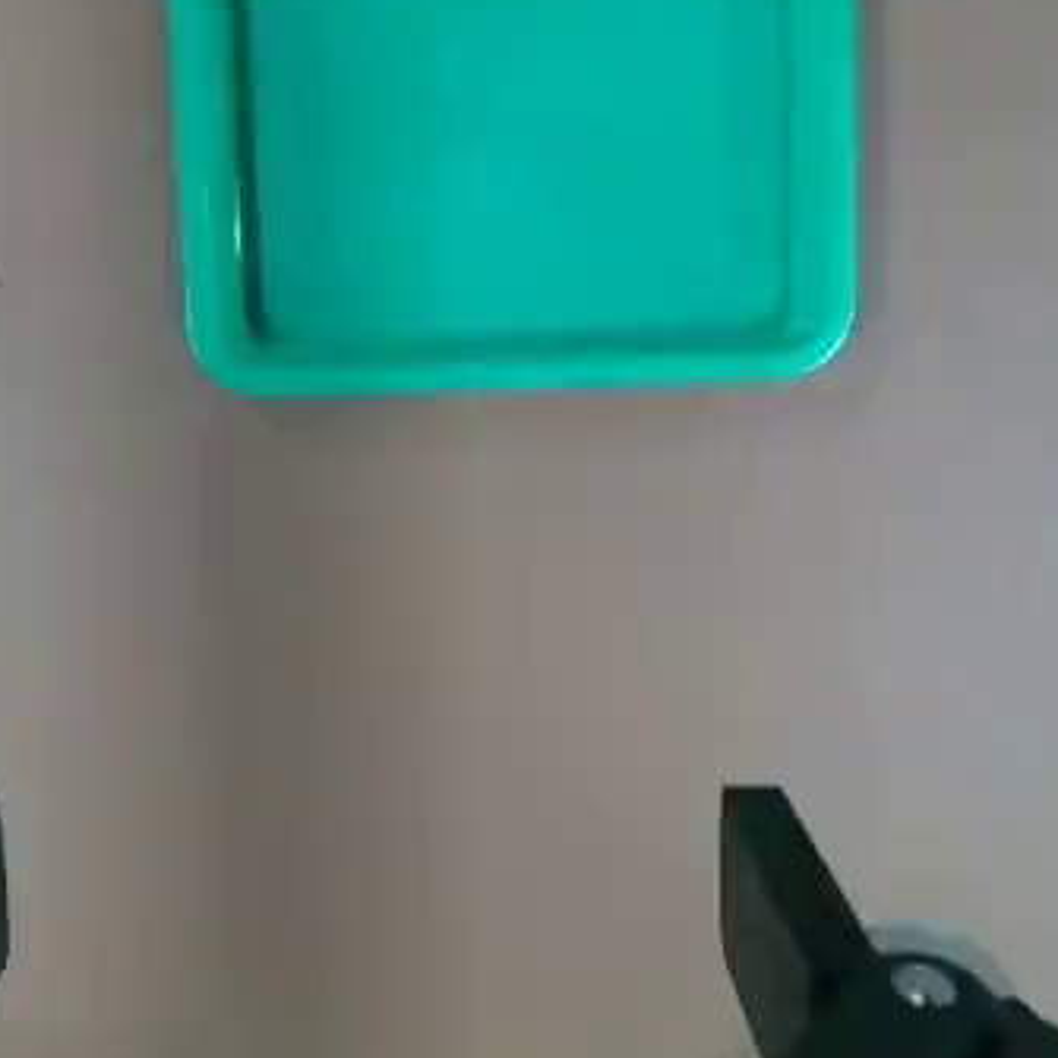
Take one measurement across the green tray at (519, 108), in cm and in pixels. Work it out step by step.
Actual size ~ 33.9 cm
Opposite edges: (173, 129), (861, 103)
Size in pixels = sqrt((861 - 173)**2 + (129 - 103)**2) = 688 px
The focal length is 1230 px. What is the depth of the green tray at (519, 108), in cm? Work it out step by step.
Distance from the camera = focal length * actual size / size in pixels = 1230 * 33.9 / 688 = 60.6 cm
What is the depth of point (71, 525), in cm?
65.1
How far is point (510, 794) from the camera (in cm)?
65.7
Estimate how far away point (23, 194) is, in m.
0.634
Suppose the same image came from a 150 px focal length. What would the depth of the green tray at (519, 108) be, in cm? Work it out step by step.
Distance from the camera = focal length * actual size / size in pixels = 150 * 33.9 / 688 = 7.4 cm
